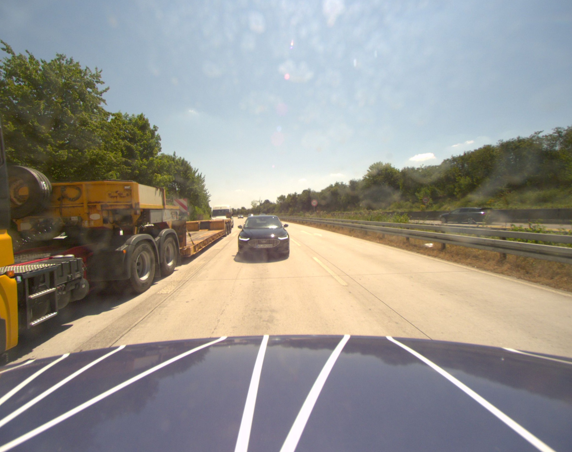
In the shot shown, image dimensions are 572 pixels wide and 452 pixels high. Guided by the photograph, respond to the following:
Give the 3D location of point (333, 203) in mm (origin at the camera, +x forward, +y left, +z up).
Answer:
(64766, -12311, 6012)

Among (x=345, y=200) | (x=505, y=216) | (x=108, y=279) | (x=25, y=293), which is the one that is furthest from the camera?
(x=345, y=200)

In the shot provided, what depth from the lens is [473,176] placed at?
29.3 meters

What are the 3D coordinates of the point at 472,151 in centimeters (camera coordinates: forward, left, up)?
(2958, -2161, 877)

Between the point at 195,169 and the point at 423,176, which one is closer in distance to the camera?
the point at 423,176

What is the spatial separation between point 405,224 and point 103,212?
1265 centimetres

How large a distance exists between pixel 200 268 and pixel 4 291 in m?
5.23

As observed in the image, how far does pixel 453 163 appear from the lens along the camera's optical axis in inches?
1248

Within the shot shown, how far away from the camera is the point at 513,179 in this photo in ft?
79.4

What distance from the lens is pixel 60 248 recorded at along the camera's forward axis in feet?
14.9

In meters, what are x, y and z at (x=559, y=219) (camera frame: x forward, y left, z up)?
(18.30, -18.84, 0.54)

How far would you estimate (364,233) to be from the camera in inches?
586

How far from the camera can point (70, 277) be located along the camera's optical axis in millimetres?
3082

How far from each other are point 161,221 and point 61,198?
1.99 meters

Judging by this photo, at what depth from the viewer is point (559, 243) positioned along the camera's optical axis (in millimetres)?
5370

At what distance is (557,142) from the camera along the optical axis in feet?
74.6

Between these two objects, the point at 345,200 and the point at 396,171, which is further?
the point at 345,200

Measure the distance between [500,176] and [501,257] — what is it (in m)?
27.9

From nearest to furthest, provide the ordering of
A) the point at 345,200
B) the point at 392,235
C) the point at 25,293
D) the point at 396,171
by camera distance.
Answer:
1. the point at 25,293
2. the point at 392,235
3. the point at 396,171
4. the point at 345,200

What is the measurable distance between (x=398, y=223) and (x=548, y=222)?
1408 cm

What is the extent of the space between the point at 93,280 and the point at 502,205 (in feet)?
97.4

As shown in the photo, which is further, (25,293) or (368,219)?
(368,219)

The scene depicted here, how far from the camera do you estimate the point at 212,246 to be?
484 inches
